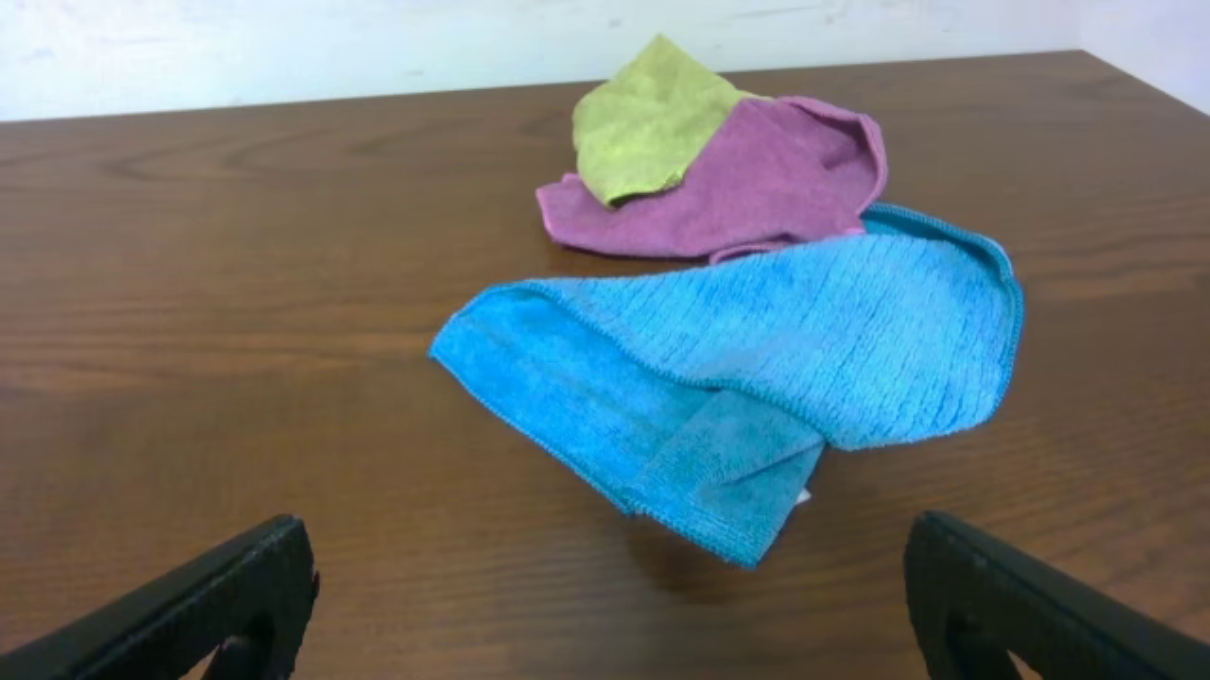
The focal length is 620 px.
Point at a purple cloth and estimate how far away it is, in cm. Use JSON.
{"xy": [779, 187], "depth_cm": 33.8}
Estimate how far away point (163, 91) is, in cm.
56.6
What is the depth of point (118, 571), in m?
0.240
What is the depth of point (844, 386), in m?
0.267
